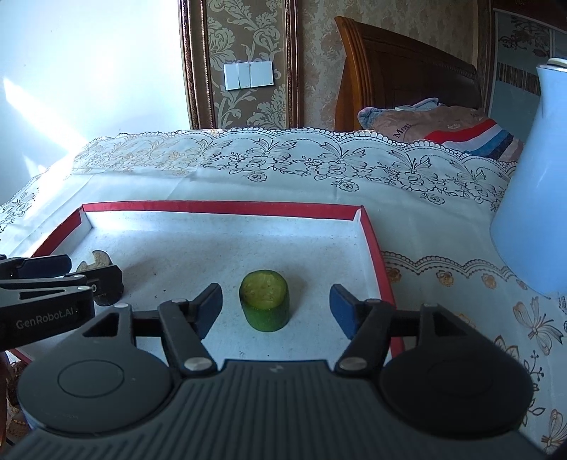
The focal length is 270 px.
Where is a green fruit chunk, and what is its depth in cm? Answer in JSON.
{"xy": [264, 294], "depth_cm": 16.0}
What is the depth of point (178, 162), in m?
0.408
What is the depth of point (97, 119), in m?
0.649
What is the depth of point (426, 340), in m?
0.061
